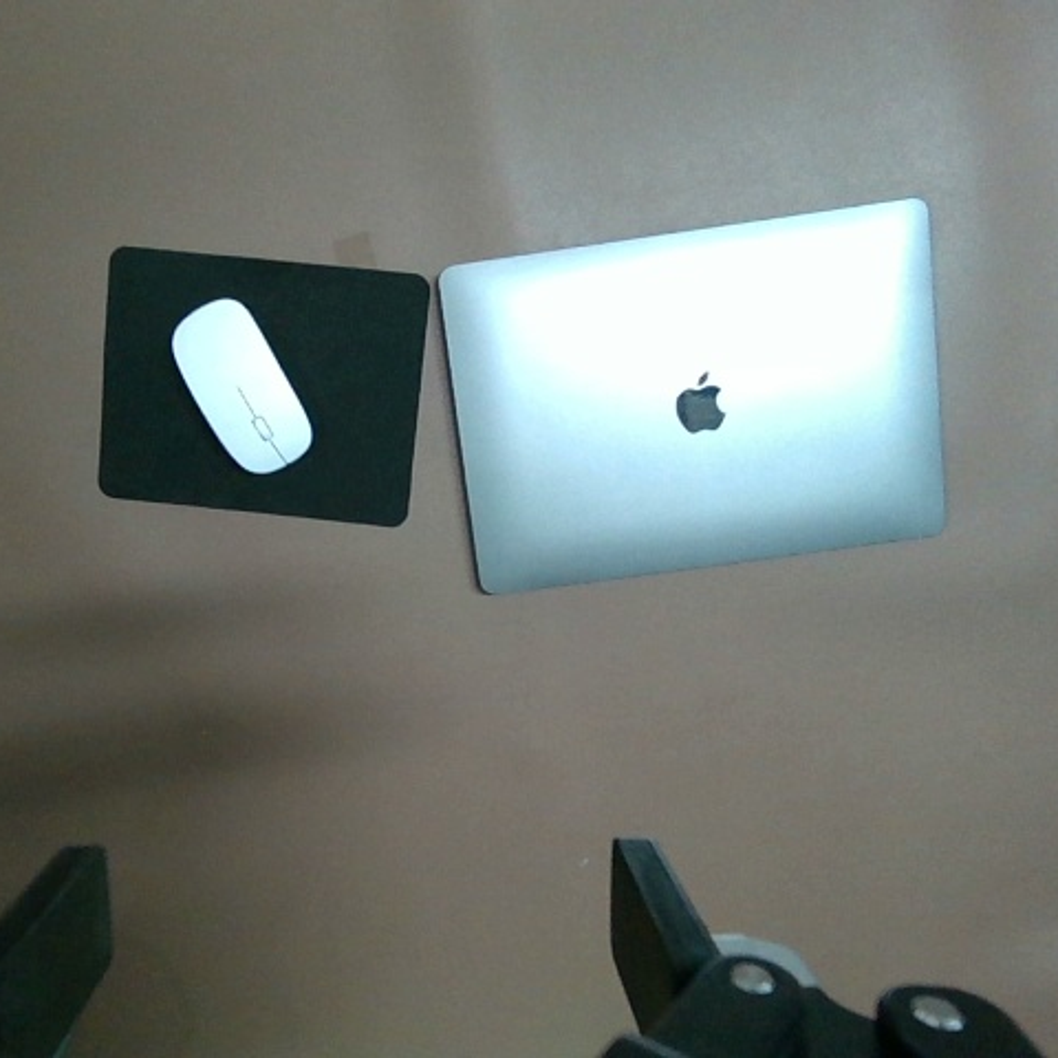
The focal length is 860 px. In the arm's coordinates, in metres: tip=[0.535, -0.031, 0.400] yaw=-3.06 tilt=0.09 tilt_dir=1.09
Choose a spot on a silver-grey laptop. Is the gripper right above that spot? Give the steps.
Silver-grey laptop: at (693, 397)
Spot straight below the gripper: (432, 534)
Offset right in the image: about 0.165 m
Offset up in the image: about 0.085 m
Image right, in the arm's axes = (cos(yaw), sin(yaw)) = (cos(-3.06), sin(-3.06)) = (-0.997, -0.082)
Image up, in the arm's axes = (-sin(yaw), cos(yaw)) = (0.082, -0.997)
Move = offset right * image right + offset up * image up = 0.165 * (-0.997, -0.082) + 0.085 * (0.082, -0.997) = (-0.158, -0.098) m
New position = tip + move = (0.535, -0.031) + (-0.158, -0.098) = (0.377, -0.129) m
Length of the move = sqrt((-0.158)^2 + (-0.098)^2) = 0.186 m
Lined up (within 0.02 m)? 0.186 >= 0.02, so no
